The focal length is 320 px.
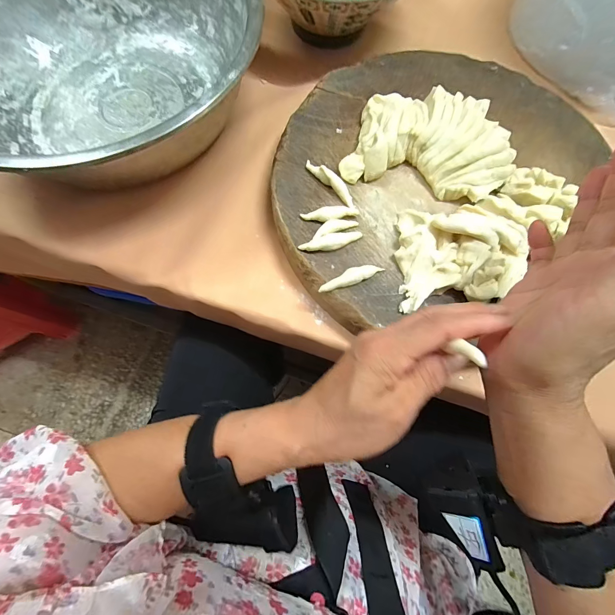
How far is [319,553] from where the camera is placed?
0.240 meters

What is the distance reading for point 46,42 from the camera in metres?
0.397

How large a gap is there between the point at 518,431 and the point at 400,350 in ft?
0.279

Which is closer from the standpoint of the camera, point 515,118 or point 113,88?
point 515,118

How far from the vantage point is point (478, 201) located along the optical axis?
304 mm

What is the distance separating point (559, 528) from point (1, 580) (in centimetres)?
28.6

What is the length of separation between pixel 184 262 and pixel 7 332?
2.908 ft

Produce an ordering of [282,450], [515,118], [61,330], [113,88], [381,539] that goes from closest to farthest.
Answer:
[282,450], [381,539], [515,118], [113,88], [61,330]

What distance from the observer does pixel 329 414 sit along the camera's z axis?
0.186 metres

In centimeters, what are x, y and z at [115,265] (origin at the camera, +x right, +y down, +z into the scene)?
(-19.9, -4.3, 33.0)

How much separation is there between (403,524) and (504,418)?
0.693 feet

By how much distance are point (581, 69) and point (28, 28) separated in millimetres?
666

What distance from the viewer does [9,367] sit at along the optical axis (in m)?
0.977

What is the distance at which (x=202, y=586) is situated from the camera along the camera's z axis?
17.9cm

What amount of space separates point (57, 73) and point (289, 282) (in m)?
0.406

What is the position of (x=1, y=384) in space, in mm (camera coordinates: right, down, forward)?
(-927, 234, 964)

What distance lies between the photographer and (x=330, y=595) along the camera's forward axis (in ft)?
0.745

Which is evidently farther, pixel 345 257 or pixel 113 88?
pixel 113 88

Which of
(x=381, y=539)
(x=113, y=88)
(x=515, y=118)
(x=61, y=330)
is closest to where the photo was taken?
(x=381, y=539)

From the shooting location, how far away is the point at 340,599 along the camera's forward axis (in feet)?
0.754

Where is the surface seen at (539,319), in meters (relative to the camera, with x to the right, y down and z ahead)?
(0.118, 0.006, 0.163)

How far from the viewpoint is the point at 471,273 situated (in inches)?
10.57

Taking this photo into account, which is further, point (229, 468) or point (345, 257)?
point (345, 257)
